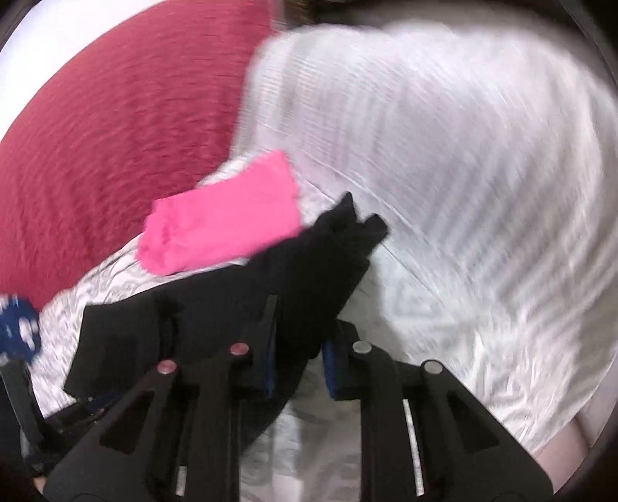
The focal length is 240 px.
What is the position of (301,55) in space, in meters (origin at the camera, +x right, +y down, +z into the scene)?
(-0.003, -0.286, 0.270)

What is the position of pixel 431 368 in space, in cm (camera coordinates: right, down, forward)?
(4.4, 4.2, 6.5)

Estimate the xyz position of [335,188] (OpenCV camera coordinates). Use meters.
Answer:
(0.042, -0.076, 0.300)

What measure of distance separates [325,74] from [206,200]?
292mm

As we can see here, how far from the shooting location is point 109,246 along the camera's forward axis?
44.4cm

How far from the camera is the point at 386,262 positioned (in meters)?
0.227

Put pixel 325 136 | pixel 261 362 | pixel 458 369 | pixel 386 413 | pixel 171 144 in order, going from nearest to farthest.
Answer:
pixel 386 413, pixel 261 362, pixel 458 369, pixel 325 136, pixel 171 144

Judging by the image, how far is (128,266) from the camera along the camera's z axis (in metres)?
0.388

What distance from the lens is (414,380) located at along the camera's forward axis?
0.208 feet

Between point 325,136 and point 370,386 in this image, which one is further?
point 325,136

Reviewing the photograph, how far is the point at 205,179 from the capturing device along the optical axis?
1.447ft

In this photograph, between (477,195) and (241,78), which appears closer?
(477,195)

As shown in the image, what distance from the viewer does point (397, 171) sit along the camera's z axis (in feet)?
0.708

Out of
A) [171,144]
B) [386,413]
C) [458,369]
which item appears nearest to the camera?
[386,413]

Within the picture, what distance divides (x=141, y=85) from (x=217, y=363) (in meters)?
0.500

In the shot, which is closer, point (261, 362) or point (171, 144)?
point (261, 362)

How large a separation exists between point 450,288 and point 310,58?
0.334 m

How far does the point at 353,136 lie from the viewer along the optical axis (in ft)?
0.807

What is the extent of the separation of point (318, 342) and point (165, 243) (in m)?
0.379

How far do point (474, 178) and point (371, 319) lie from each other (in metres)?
0.150

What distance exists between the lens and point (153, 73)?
291 mm

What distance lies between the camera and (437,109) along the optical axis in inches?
6.04

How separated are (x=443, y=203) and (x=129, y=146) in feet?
1.736
